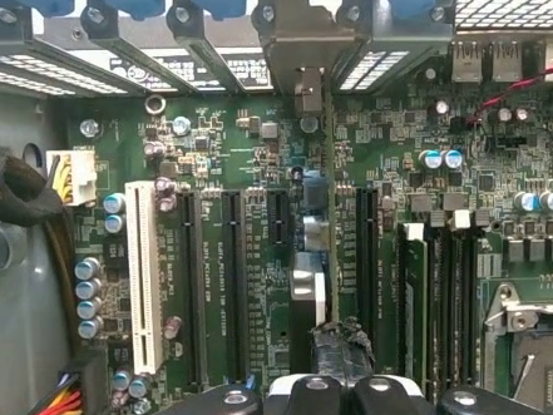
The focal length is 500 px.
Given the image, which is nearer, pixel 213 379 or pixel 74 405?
pixel 74 405

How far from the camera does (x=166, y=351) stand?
238 mm

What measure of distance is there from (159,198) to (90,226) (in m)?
0.035

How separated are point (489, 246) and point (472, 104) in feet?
0.222

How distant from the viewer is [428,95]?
22.2 centimetres

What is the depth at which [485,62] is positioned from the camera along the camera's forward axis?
0.686 feet

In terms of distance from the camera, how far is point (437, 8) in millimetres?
114

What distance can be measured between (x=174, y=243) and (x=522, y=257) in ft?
0.535

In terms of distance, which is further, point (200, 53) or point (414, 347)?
point (414, 347)

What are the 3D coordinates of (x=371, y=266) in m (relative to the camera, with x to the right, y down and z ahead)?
(0.045, 0.027, 0.229)

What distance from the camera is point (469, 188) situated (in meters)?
0.226

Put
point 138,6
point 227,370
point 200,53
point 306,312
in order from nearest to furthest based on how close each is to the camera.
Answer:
point 138,6 → point 200,53 → point 306,312 → point 227,370

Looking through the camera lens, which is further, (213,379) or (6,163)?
(213,379)

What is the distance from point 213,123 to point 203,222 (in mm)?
46

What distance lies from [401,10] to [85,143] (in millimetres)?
167

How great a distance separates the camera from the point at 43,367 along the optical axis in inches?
8.73

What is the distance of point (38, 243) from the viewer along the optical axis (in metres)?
0.222

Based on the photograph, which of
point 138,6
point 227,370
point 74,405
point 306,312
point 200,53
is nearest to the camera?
point 138,6

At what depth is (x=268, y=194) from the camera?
0.746 feet

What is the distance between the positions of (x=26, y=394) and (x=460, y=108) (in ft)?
0.732

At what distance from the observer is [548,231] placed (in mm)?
226

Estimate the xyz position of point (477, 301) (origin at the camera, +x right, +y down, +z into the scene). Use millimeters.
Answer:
(96, 45, 230)

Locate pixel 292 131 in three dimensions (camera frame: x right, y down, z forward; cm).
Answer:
(0.8, -3.5, 22.8)
